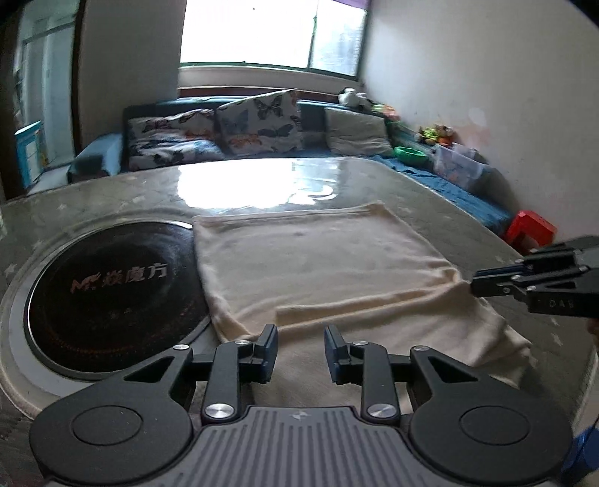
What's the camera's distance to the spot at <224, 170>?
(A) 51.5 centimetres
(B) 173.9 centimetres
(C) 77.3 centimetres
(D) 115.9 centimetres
A
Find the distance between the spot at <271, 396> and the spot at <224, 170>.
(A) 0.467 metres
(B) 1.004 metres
A
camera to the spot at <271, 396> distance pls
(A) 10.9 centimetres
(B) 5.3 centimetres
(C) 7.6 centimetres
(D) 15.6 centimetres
D
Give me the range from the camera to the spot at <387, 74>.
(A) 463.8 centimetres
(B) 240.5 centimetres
B
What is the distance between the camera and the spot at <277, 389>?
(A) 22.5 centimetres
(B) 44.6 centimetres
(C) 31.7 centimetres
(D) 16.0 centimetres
D
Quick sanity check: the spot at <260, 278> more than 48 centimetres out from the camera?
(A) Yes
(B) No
B
